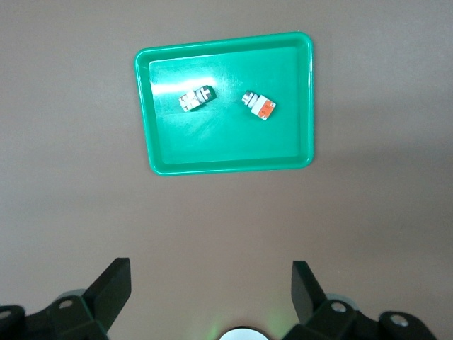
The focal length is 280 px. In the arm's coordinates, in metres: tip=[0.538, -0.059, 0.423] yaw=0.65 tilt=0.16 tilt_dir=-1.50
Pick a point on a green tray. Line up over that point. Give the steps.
Green tray: pixel (219, 137)
Where the gripper would land: (241, 158)
Error right in the image: about -0.044 m
Error up in the image: about 0.043 m
Image right, in the arm's axes = (cos(yaw), sin(yaw)) = (cos(0.65), sin(0.65)) = (0.796, 0.605)
Image up, in the arm's axes = (-sin(yaw), cos(yaw)) = (-0.605, 0.796)
Move = error right * image right + error up * image up = -0.044 * (0.796, 0.605) + 0.043 * (-0.605, 0.796) = (-0.061, 0.008) m
Target = tip + move = (0.538, -0.059) + (-0.061, 0.008) = (0.477, -0.051) m
Distance to move = sqrt((-0.061)^2 + 0.008^2) = 0.062 m
Lined up before the move (within 0.02 m)? 0.062 >= 0.02, so no
